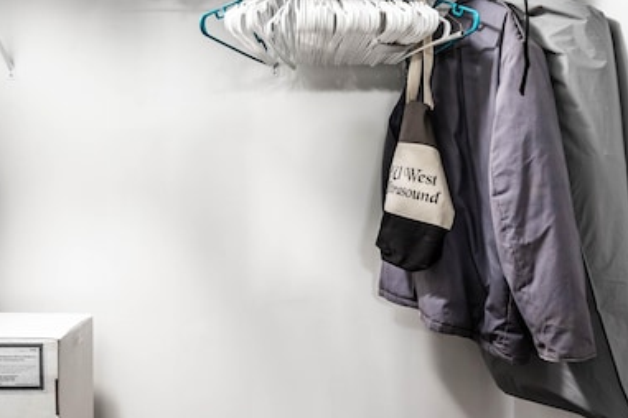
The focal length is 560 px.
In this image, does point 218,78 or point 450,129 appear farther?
point 218,78

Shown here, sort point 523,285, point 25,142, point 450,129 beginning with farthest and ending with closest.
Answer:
point 25,142 > point 450,129 > point 523,285

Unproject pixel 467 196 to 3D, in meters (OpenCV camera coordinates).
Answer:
(0.37, -0.03, 1.35)

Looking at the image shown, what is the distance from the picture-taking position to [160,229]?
5.29ft

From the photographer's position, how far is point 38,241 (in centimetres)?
160

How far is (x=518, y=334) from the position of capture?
1.18m

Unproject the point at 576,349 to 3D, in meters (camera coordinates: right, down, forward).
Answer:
(0.48, 0.26, 1.05)

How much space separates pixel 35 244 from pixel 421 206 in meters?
1.10

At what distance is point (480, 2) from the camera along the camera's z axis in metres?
1.29

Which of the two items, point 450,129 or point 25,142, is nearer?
point 450,129

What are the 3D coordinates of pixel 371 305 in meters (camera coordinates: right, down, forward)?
(0.17, 0.28, 1.64)

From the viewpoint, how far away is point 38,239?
1598mm

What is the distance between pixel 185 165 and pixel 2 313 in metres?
0.66

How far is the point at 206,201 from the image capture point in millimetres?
1614

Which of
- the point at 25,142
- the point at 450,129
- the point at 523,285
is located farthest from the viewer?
the point at 25,142

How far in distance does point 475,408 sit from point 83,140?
138 centimetres

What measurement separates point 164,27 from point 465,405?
1.40m

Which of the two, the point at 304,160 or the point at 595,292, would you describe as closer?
the point at 595,292

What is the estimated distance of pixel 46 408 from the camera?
4.32 feet

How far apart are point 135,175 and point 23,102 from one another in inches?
15.1

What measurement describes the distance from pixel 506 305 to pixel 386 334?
20.3 inches

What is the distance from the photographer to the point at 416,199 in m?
1.31

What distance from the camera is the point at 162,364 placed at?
5.36ft
